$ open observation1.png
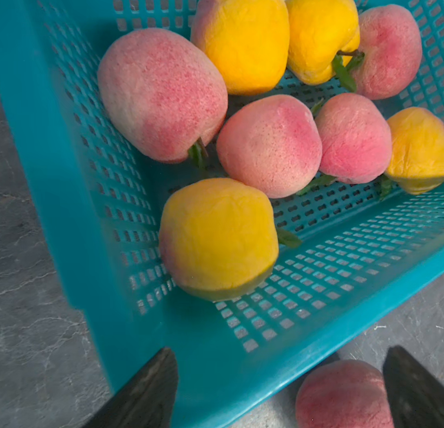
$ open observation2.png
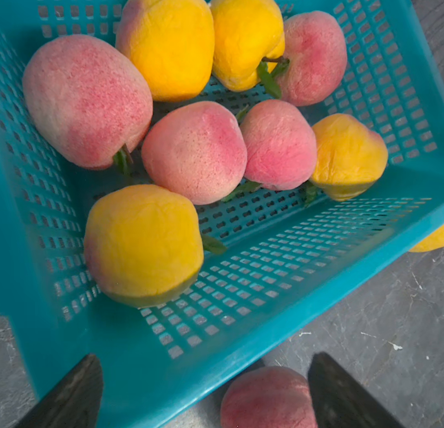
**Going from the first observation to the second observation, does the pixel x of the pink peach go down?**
Yes.

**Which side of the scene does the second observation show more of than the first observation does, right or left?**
Right.

